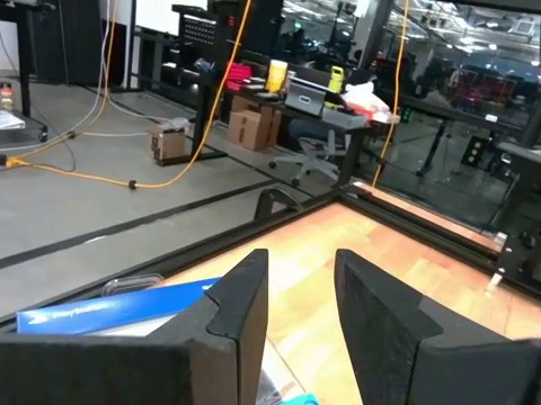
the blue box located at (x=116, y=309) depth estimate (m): 0.28
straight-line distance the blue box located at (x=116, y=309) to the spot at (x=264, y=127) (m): 3.49
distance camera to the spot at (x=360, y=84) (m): 2.50
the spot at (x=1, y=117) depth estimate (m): 2.99
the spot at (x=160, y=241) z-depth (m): 2.06
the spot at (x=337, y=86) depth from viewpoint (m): 2.30
